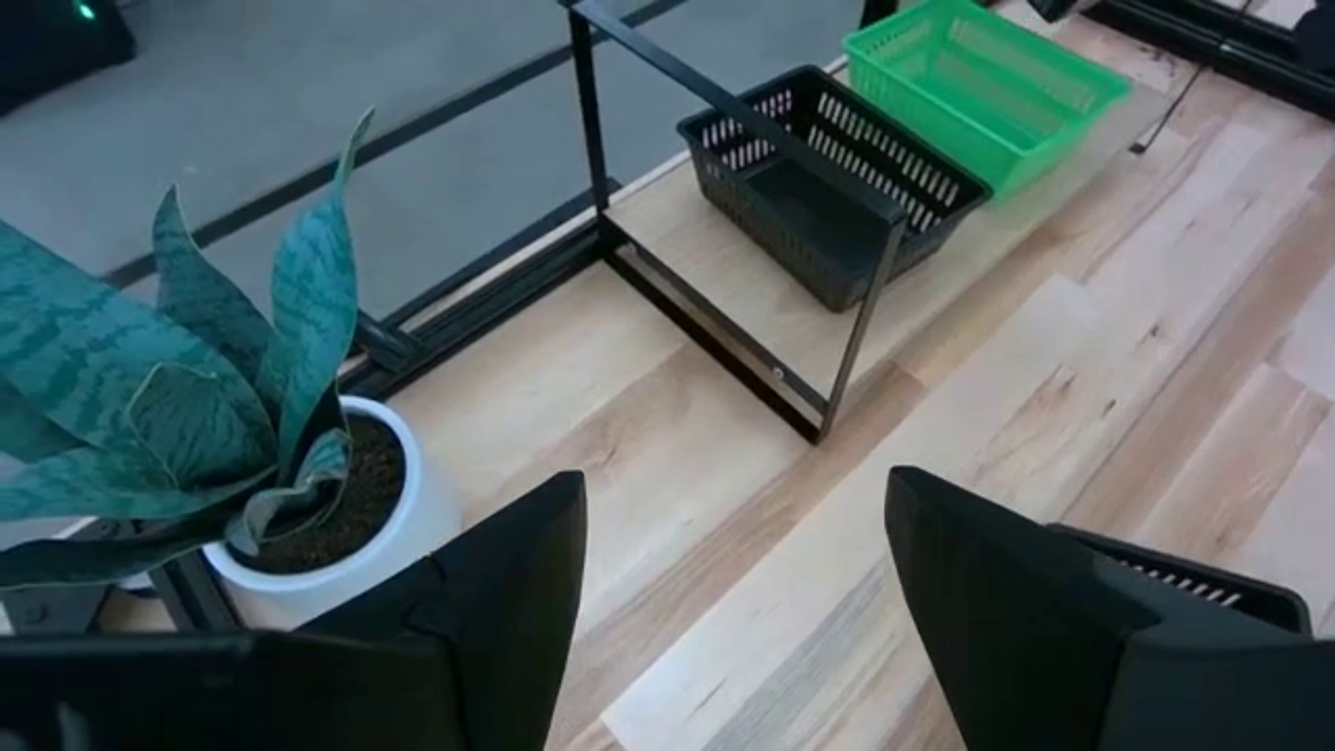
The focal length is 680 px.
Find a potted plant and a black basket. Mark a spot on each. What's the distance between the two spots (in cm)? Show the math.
Potted plant: at (182, 428), depth ≈ 21.5 cm
Black basket: at (914, 174), depth ≈ 40.7 cm
Difference in the image plane ≈ 33.5 cm
Depth difference = 40.7 - 21.5 = 19.2 cm
Total distance = sqrt(difference in the image plane^2 + depth difference^2) = sqrt(33.5^2 + 19.2^2) = 38.6 cm
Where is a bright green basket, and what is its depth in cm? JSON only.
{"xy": [985, 86], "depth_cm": 49.1}
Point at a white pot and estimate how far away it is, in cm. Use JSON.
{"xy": [424, 520], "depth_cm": 31.9}
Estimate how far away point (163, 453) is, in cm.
21.2
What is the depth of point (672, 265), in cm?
42.2
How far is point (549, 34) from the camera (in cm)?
216.8
